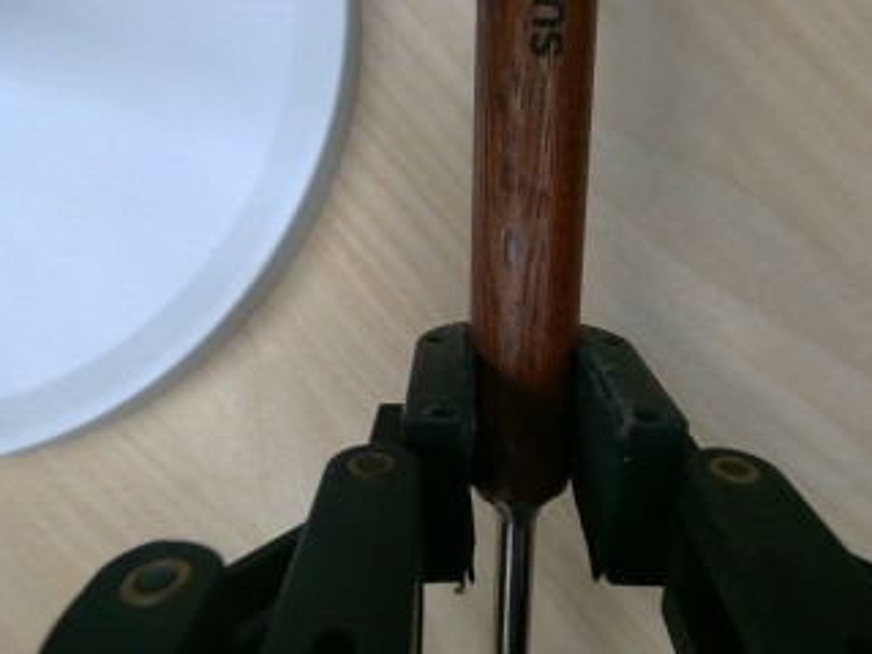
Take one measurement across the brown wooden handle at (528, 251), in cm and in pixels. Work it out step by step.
Physical size ~ 1.6 cm
Edge pixels: (471, 250), (580, 252)
Apparent size = sqrt((580 - 471)**2 + (252 - 250)**2) = 109 px
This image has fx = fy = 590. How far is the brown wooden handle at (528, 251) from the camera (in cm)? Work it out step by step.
Depth = focal length * physical size / apparent size = 590 * 1.6 / 109 = 8.7 cm
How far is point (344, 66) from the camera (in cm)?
13.5
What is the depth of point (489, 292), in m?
0.087
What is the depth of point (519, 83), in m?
0.081
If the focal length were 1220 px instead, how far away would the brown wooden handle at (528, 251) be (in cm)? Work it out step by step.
Depth = focal length * physical size / apparent size = 1220 * 1.6 / 109 = 17.9 cm
